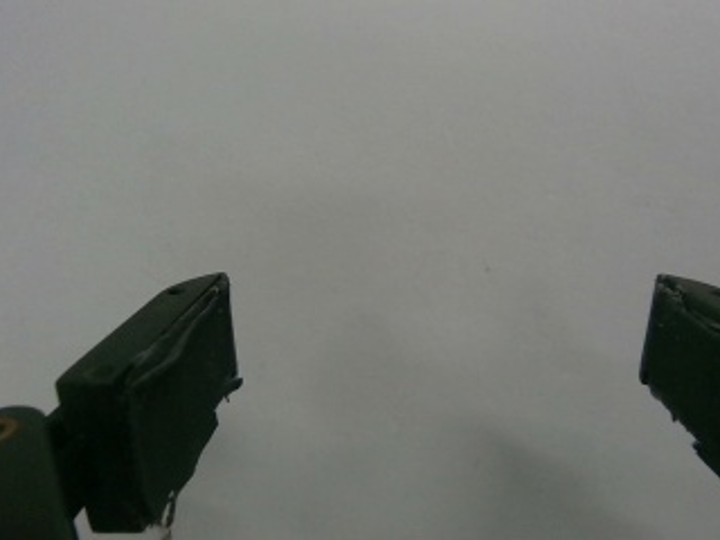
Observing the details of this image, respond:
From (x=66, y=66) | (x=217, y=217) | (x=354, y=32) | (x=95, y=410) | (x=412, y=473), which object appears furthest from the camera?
(x=354, y=32)

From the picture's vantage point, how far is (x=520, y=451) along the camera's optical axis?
0.127 m

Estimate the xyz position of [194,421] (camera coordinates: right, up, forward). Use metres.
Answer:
(-0.026, -0.024, 0.079)

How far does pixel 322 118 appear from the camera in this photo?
19.2cm

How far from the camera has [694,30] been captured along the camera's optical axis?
240 millimetres

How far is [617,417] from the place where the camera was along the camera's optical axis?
13.3cm

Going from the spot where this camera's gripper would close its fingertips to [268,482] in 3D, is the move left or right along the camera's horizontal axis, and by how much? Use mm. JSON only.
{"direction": "left", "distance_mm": 39}

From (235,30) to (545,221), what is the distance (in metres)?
0.159

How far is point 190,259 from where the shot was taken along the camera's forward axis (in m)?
0.155

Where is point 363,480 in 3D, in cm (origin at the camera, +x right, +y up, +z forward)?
(0.1, -5.3, 12.3)

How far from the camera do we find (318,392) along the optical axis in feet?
0.441

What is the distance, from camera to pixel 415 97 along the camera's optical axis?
201 millimetres

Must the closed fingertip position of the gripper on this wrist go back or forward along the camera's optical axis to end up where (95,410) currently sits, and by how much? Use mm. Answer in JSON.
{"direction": "back", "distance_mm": 48}

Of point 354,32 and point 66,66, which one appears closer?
point 66,66

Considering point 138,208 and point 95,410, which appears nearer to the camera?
point 95,410

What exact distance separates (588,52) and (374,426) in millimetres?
203

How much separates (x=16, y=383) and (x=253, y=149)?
0.101 metres

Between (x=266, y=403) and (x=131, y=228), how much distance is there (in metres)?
0.074

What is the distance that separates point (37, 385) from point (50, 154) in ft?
0.281

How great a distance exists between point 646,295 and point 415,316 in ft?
0.257

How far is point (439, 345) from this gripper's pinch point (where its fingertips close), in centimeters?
3.6

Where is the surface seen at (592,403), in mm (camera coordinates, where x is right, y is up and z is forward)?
(66, -38, 135)

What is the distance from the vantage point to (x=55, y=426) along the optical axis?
0.214 ft

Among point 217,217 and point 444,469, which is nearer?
point 444,469

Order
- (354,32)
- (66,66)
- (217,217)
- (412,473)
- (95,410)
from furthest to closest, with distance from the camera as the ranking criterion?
(354,32) → (66,66) → (217,217) → (412,473) → (95,410)

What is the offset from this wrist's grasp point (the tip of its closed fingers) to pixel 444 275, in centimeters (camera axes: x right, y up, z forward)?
(1.0, 0.5, 4.4)

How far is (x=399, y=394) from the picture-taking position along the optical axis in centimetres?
13.4
